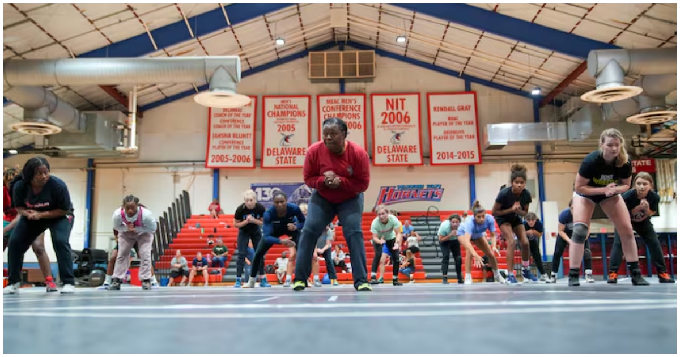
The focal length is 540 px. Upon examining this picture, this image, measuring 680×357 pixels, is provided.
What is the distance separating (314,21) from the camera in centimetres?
1938

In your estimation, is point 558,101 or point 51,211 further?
point 558,101

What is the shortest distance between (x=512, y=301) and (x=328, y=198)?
2175mm

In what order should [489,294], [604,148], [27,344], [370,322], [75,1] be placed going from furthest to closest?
[75,1] → [604,148] → [489,294] → [370,322] → [27,344]

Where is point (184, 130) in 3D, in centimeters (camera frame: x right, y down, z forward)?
(-637, -198, 2216)

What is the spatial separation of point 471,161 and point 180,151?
11550mm

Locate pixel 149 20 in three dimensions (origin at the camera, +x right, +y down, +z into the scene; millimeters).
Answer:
(-5198, -4318, 14758)

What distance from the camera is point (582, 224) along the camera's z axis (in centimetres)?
491

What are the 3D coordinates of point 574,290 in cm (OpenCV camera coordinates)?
(168, 81, 389)

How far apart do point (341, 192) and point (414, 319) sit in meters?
2.73

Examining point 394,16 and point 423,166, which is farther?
point 423,166

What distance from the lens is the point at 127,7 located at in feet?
45.2

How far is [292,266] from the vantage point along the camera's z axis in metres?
8.98

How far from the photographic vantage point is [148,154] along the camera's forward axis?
72.6 feet

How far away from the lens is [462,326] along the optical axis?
1586 millimetres

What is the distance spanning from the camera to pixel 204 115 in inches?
870

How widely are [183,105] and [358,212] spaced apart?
19.3 meters

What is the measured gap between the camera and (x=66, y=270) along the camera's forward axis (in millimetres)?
5340

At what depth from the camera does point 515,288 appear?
4.85 m

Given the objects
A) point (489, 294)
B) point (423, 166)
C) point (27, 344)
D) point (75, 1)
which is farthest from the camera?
point (423, 166)

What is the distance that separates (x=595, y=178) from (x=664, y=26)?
36.6ft

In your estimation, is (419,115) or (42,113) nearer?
(42,113)

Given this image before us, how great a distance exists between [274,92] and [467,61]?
7668 mm
